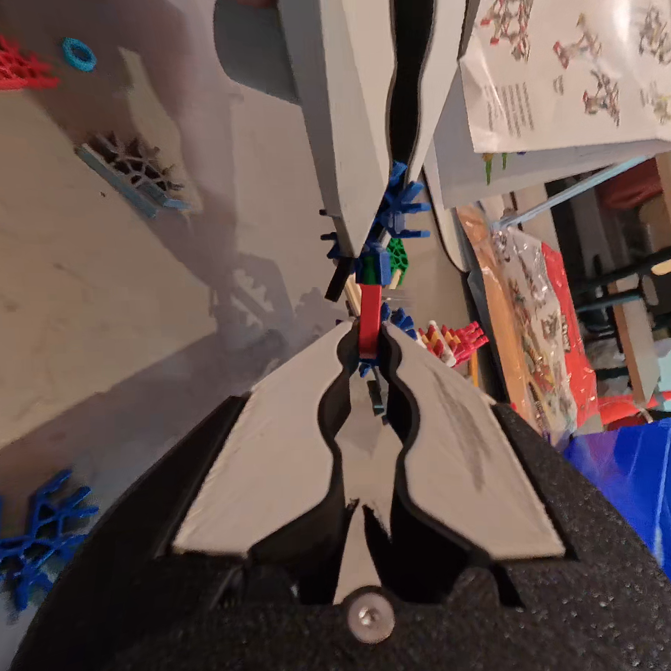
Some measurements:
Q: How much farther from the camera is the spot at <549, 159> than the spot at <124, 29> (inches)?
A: 3.0 inches
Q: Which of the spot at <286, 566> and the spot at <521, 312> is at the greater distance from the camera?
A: the spot at <521, 312>
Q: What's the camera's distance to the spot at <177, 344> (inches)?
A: 6.3 inches
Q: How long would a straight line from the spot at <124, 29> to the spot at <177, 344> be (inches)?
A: 5.1 inches
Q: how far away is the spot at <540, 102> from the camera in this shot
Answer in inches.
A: 8.1 inches
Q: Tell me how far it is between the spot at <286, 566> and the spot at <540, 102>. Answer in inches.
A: 9.4 inches
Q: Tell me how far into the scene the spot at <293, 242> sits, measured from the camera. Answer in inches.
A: 8.4 inches
